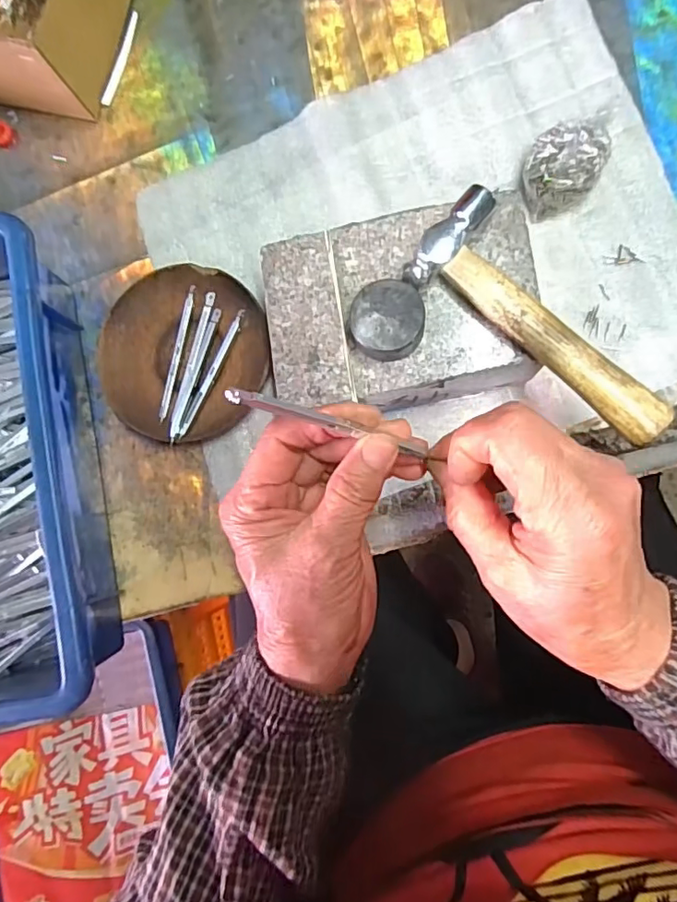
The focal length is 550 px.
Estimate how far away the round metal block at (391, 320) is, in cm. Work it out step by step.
Opposite edges: (386, 278), (386, 361)
Actual size ≈ 4.4 cm
Apparent size = 361 - 278 = 83 px
Depth = focal length × actual size / apparent size = 550 × 4.4 / 83 = 29.2 cm
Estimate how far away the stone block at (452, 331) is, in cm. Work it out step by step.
Opposite edges: (268, 329), (535, 270)
Actual size ≈ 16.3 cm
Apparent size = √((535 - 268)² + (329 - 270)²) = 273 px
Depth = focal length × actual size / apparent size = 550 × 16.3 / 273 = 32.8 cm
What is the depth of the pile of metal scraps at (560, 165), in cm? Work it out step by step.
Opposite edges: (563, 123), (563, 213)
Actual size ≈ 5.7 cm
Apparent size = 213 - 123 = 90 px
Depth = focal length × actual size / apparent size = 550 × 5.7 / 90 = 34.8 cm
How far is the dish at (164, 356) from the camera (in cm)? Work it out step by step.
Opposite edges: (185, 263), (187, 443)
Actual size ≈ 12.1 cm
Apparent size = √((187 - 185)² + (443 - 263)²) = 180 px
Depth = focal length × actual size / apparent size = 550 × 12.1 / 180 = 37.0 cm
